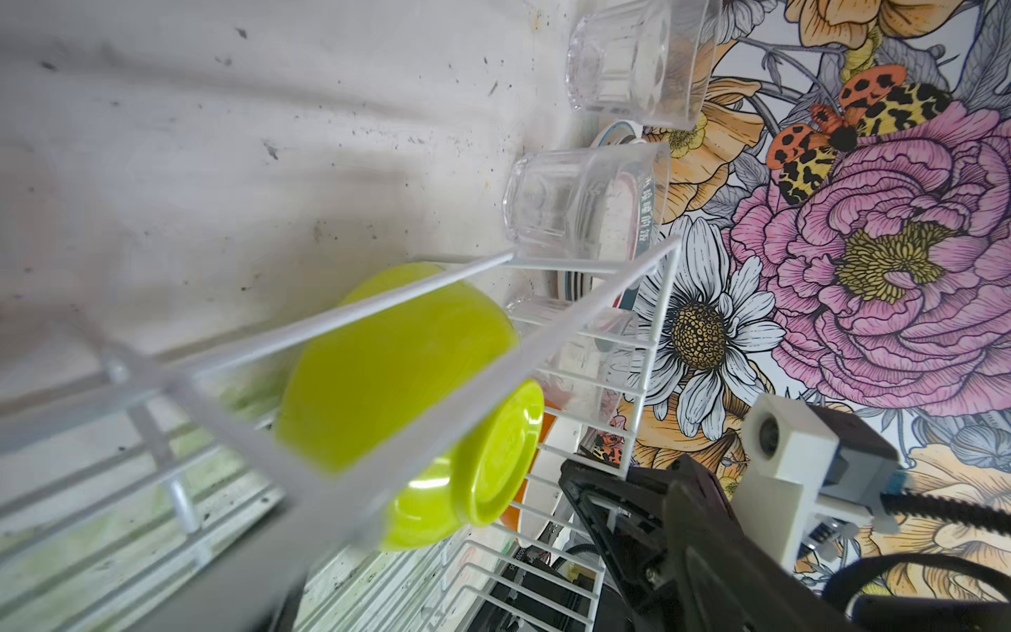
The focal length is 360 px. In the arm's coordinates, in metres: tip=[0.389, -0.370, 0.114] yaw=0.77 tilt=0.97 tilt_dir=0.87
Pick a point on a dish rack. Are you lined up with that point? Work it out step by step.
Dish rack: at (416, 589)
Going straight down, the gripper lands at: (292, 384)
Error right in the image ≈ 0.055 m
Error up in the image ≈ -0.204 m
Image right, in the arm's axes = (cos(yaw), sin(yaw)) = (cos(0.77), sin(0.77)) = (0.718, 0.696)
Image up, in the arm's axes = (-sin(yaw), cos(yaw)) = (-0.696, 0.718)
Move = error right × image right + error up × image up = 0.055 × (0.718, 0.696) + (-0.204) × (-0.696, 0.718) = (0.181, -0.108) m
Target = tip + move = (0.389, -0.370) + (0.181, -0.108) = (0.570, -0.478) m
Length of the move = √(0.181² + (-0.108)²) = 0.211 m
Lined up (within 0.02 m)? 0.211 ≥ 0.02, so no
